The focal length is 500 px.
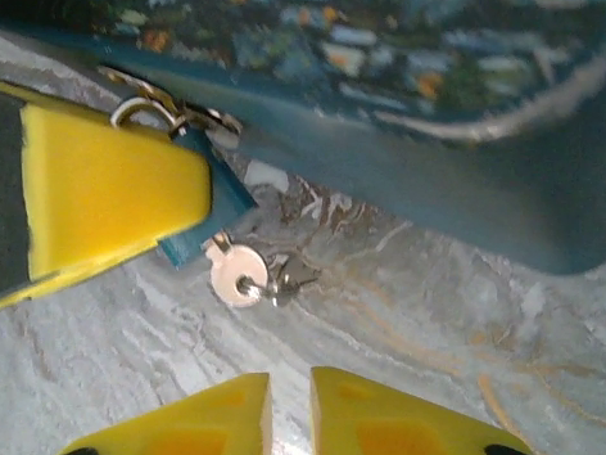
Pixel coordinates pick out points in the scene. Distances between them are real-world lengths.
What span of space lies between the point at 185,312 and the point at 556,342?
0.140 m

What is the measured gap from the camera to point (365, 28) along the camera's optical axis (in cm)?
6.0

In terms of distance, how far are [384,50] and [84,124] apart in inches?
2.63

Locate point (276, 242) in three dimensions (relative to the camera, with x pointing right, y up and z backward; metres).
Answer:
(-0.010, -0.006, -0.192)

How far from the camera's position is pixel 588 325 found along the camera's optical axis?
138 mm

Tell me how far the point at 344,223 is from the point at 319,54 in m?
0.117

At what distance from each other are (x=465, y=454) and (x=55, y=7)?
4.78 inches

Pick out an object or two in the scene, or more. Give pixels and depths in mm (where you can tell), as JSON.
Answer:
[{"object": "padlock", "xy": [226, 207], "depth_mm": 114}, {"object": "starry-night box", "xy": [387, 39], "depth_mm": 58}, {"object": "key", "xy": [235, 274]}, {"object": "thin silvery shackle", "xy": [149, 108], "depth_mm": 112}]

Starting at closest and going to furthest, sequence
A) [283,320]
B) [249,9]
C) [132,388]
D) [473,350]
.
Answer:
[249,9] → [473,350] → [283,320] → [132,388]

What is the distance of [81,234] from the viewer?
99 mm

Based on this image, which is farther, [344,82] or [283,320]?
[283,320]

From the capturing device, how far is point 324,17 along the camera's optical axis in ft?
0.210

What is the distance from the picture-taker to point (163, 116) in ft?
0.368

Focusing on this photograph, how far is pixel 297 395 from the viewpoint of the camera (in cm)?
18.2

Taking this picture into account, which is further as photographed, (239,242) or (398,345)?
(239,242)

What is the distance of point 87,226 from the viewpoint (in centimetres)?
9.9

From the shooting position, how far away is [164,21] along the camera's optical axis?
3.32 inches

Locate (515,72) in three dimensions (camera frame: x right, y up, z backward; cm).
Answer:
(2.1, 1.5, -5.0)
